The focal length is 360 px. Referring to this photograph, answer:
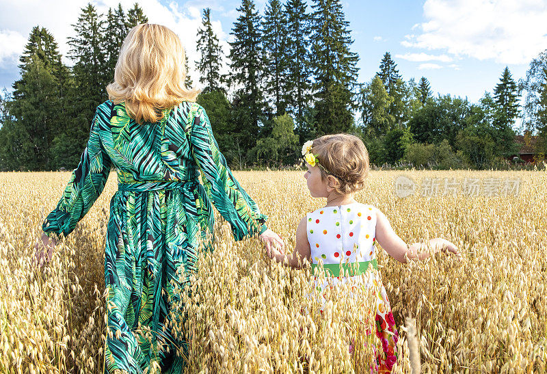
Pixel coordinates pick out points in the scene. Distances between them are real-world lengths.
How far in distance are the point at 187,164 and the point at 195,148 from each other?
0.33 feet

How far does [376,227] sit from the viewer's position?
200cm

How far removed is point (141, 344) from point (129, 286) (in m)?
0.32

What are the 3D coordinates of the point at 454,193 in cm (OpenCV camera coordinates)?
(280, 10, 551)

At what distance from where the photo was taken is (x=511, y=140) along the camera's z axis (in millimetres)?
37344

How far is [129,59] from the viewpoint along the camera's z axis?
1.77 meters

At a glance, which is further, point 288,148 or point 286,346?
point 288,148

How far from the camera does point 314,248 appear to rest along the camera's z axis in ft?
6.58

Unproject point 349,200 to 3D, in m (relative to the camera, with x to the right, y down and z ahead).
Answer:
(0.43, 0.08, 2.04)

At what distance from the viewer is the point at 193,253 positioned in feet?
6.21

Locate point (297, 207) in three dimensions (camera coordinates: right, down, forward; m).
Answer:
(0.30, 0.25, 4.40)

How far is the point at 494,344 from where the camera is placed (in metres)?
1.16

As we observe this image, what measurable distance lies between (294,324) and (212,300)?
0.45 metres

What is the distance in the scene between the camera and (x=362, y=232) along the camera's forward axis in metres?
1.94

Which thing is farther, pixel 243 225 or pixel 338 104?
pixel 338 104

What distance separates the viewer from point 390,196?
5176 millimetres

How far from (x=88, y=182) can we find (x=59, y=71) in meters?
51.9

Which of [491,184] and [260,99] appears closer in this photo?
[491,184]

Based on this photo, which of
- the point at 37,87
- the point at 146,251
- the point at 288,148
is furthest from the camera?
the point at 37,87

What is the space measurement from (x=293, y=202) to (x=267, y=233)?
8.49 ft

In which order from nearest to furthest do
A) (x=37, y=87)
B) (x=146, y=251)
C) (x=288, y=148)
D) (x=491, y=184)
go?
(x=146, y=251), (x=491, y=184), (x=288, y=148), (x=37, y=87)

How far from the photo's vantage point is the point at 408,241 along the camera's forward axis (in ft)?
9.43

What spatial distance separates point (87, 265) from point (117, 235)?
2.87 ft
